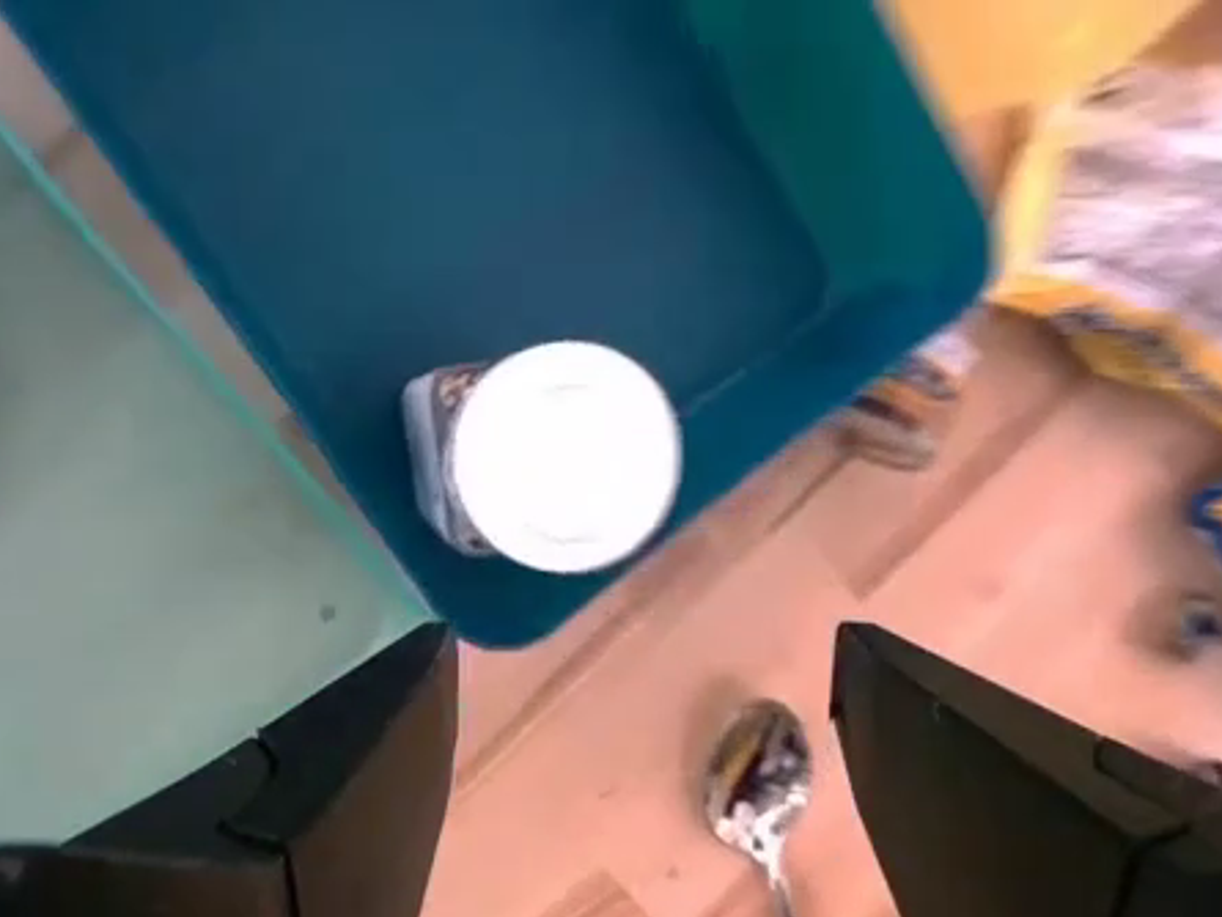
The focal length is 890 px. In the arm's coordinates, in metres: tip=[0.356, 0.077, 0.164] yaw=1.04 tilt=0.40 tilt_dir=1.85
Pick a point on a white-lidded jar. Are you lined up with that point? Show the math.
White-lidded jar: pixel (545, 435)
Spot straight below the gripper: (531, 583)
Error right in the image ≈ 0.002 m
Error up in the image ≈ 0.028 m
Image right, in the arm's axes = (cos(yaw), sin(yaw)) = (cos(1.04), sin(1.04)) = (0.506, 0.862)
Image up, in the arm's axes = (-sin(yaw), cos(yaw)) = (-0.862, 0.506)
Move = error right × image right + error up × image up = 0.002 × (0.506, 0.862) + 0.028 × (-0.862, 0.506) = (-0.023, 0.016) m
Target = tip + move = (0.356, 0.077) + (-0.023, 0.016) = (0.333, 0.093) m
Length of the move = √((-0.023)² + 0.016²) = 0.028 m
Lined up (within 0.02 m)? 0.028 ≥ 0.02, so no
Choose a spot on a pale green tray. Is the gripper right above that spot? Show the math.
Pale green tray: pixel (31, 586)
Spot straight below the gripper: (531, 583)
Error right in the image ≈ -0.118 m
Error up in the image ≈ -0.011 m
Image right, in the arm's axes = (cos(yaw), sin(yaw)) = (cos(1.04), sin(1.04)) = (0.506, 0.862)
Image up, in the arm's axes = (-sin(yaw), cos(yaw)) = (-0.862, 0.506)
Move = error right × image right + error up × image up = -0.118 × (0.506, 0.862) + (-0.011) × (-0.862, 0.506) = (-0.050, -0.107) m
Target = tip + move = (0.356, 0.077) + (-0.050, -0.107) = (0.306, -0.030) m
Length of the move = √((-0.050)² + (-0.107)²) = 0.118 m
Lined up (within 0.02 m)? 0.118 ≥ 0.02, so no
